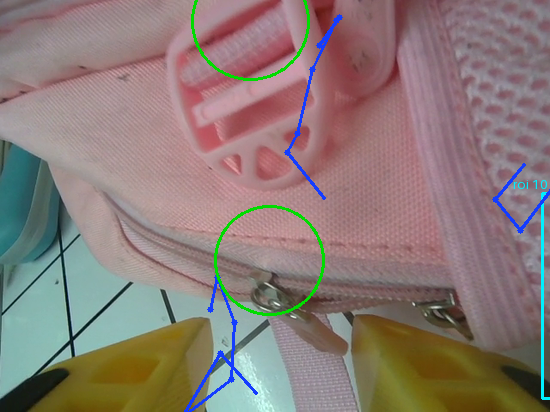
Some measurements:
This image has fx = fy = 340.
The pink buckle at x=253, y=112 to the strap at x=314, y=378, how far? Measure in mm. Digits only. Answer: 136
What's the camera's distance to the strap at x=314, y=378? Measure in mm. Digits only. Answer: 158
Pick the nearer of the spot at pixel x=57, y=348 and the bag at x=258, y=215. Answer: bag at x=258, y=215
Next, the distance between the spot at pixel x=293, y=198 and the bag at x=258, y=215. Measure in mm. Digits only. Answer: 9
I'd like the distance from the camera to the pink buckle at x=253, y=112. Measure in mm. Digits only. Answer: 67
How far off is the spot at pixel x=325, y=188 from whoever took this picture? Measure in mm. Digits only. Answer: 70
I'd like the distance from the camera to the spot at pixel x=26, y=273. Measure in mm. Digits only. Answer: 360
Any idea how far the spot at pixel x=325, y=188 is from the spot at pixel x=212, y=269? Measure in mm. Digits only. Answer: 37
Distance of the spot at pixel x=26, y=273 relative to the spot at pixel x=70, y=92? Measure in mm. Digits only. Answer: 358
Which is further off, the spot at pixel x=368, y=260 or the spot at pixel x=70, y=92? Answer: spot at pixel x=70, y=92
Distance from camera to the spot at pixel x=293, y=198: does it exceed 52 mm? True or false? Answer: True.
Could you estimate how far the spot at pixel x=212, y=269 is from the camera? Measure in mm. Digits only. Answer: 87
